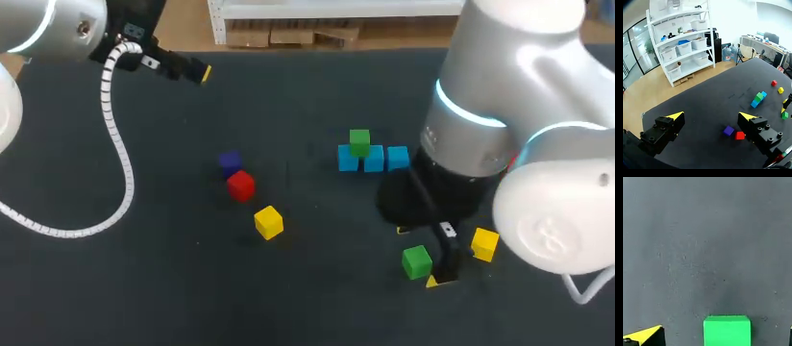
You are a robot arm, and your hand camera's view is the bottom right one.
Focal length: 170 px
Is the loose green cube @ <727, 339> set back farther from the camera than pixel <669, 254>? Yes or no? No
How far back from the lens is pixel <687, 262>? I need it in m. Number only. 0.143
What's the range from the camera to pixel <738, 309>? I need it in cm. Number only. 13.0
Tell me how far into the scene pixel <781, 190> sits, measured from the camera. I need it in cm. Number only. 14.5
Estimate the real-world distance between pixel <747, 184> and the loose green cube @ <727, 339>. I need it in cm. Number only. 13.4
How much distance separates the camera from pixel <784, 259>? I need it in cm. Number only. 13.3
